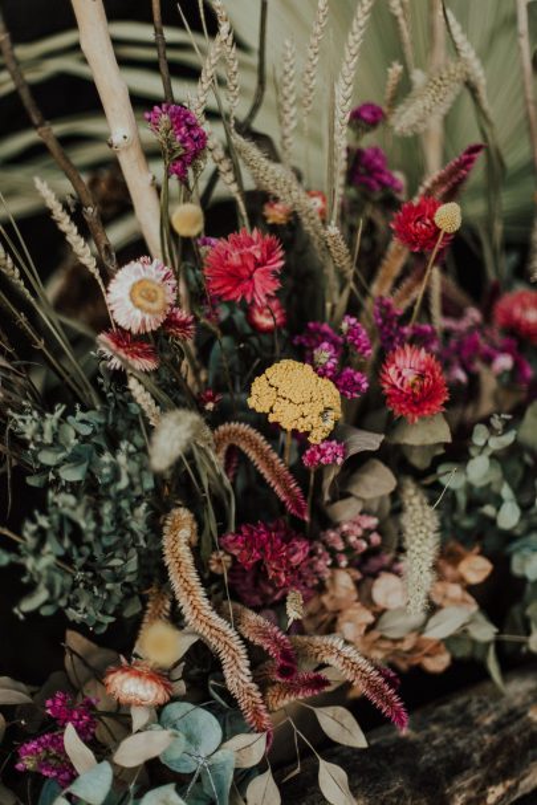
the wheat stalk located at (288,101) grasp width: 0.011 m.
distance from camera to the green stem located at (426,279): 0.714 m.
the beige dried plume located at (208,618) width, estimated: 0.018 m.
